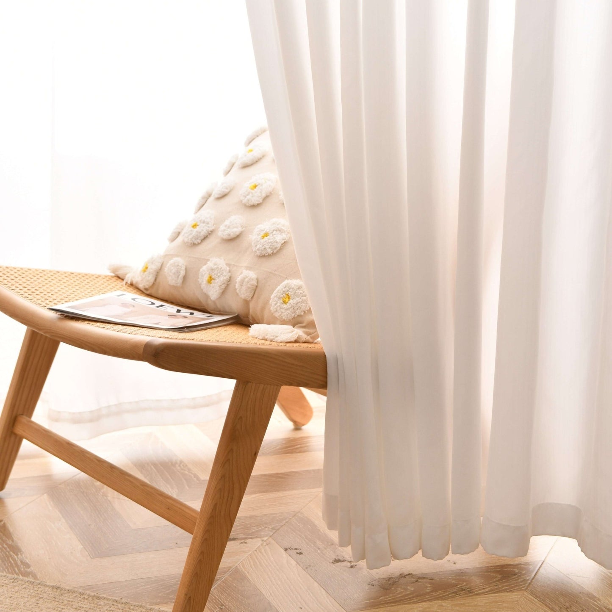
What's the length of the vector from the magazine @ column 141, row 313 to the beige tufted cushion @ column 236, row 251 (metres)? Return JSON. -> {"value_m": 0.203}
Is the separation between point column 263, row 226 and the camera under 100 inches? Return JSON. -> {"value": true}
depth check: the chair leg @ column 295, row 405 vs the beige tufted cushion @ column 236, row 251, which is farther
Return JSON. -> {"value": "chair leg"}
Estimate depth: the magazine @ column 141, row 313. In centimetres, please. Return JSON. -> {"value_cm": 162.8}
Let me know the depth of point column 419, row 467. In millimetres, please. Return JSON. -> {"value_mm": 1483}
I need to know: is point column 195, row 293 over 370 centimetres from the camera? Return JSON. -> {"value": false}
